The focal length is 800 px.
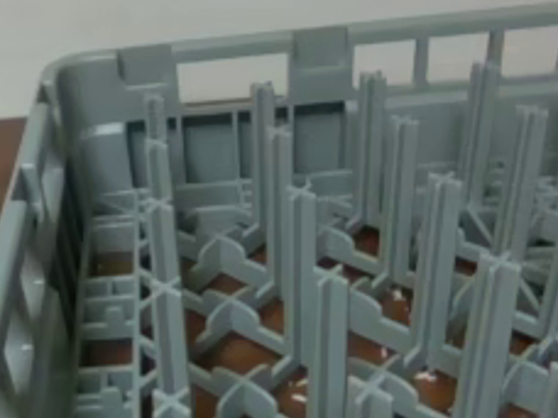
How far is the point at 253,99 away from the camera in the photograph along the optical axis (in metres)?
0.42

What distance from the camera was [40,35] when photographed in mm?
569

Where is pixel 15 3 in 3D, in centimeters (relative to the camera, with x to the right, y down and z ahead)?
(-19.1, -15.1, 55.7)

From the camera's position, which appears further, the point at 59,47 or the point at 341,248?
the point at 59,47

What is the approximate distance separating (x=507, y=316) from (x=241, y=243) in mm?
167

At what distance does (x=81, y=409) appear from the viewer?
306 mm

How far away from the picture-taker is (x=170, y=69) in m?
0.43

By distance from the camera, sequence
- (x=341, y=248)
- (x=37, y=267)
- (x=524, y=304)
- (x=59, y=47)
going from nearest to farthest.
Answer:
(x=37, y=267)
(x=524, y=304)
(x=341, y=248)
(x=59, y=47)

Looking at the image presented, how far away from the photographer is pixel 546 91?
0.45 m

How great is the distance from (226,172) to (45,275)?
0.555ft

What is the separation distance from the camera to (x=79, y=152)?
433 mm

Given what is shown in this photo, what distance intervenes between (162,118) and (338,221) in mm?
114

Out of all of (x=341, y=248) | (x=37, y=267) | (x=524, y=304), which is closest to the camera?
(x=37, y=267)

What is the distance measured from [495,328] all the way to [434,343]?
61 millimetres

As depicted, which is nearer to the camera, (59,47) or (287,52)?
(287,52)

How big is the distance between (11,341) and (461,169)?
27.2 centimetres

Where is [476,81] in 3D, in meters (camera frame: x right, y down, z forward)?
(0.096, -0.064, 0.434)

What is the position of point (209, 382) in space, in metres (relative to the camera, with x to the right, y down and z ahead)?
(-0.030, 0.072, 0.329)

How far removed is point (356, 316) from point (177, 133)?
0.14m

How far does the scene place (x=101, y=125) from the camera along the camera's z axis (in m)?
0.44

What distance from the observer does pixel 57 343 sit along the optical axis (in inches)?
12.12

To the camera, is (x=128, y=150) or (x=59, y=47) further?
(x=59, y=47)

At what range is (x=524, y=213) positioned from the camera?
0.40 metres
